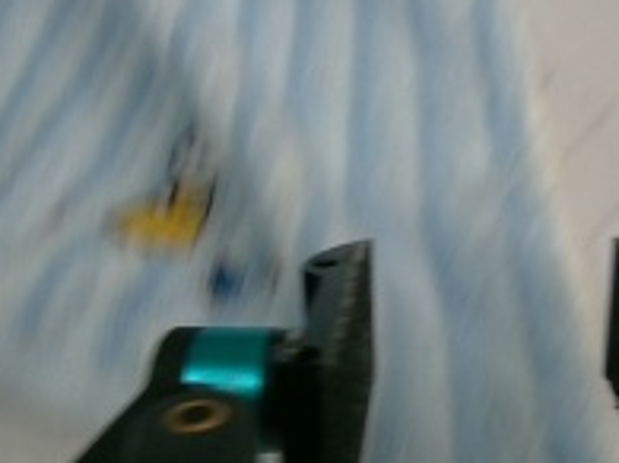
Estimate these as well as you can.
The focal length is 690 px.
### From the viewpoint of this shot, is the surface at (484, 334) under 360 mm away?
yes

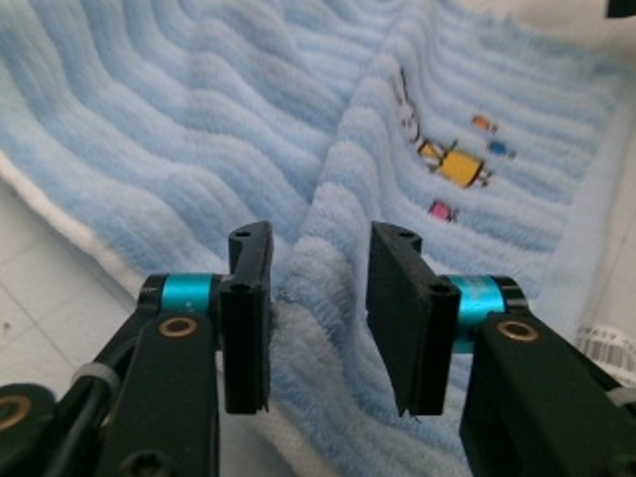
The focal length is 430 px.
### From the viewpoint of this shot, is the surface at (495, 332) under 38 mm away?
no

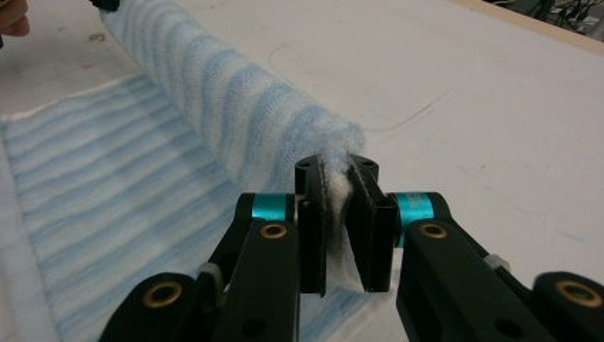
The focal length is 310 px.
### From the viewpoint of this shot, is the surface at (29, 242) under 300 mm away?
yes

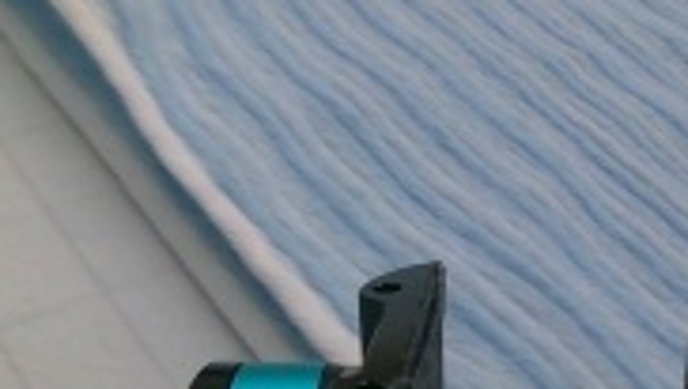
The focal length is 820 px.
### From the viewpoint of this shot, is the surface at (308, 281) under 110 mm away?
no

